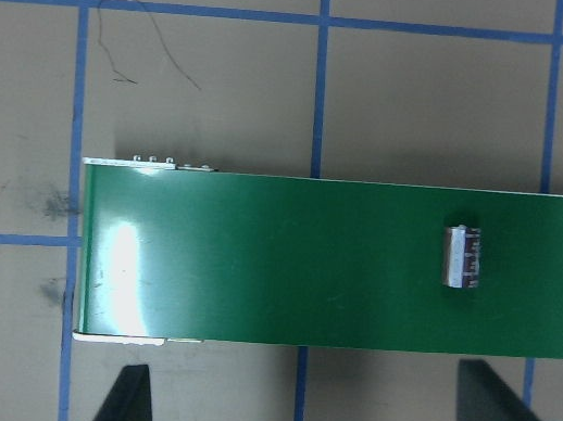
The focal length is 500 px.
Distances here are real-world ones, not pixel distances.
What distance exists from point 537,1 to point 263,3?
0.933ft

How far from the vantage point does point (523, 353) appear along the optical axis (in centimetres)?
47.4

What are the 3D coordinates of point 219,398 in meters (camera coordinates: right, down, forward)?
(-0.065, 0.195, 0.525)

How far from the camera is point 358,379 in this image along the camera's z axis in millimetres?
534

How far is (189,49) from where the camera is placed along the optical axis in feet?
1.636

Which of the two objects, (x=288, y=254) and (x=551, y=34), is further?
(x=551, y=34)

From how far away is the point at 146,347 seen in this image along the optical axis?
51.6 cm

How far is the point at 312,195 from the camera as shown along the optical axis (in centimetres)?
44.9

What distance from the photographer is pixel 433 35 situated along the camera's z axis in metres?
0.517

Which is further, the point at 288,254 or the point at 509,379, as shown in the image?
the point at 509,379

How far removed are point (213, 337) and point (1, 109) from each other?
31.0 centimetres

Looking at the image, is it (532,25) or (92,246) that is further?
(532,25)

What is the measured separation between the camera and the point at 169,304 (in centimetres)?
44.4

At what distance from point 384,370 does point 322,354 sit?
6.8 centimetres

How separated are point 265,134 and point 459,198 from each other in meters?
0.195

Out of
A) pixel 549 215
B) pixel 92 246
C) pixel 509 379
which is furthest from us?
pixel 509 379

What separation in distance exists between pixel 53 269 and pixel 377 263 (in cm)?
32.0

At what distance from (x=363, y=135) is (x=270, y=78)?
11.2cm

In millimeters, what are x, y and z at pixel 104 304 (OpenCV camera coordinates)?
(-155, 83, 439)

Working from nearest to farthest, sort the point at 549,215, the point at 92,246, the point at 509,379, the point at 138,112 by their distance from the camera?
1. the point at 92,246
2. the point at 549,215
3. the point at 138,112
4. the point at 509,379

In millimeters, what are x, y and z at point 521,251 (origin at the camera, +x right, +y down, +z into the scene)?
(218, 37, 467)

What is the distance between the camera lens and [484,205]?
46.1 centimetres

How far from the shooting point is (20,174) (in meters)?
0.494
